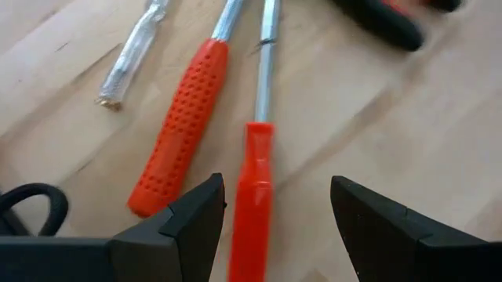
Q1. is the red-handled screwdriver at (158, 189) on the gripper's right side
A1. no

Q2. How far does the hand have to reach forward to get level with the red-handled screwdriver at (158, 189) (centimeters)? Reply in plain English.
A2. The red-handled screwdriver at (158, 189): 2.2 cm.

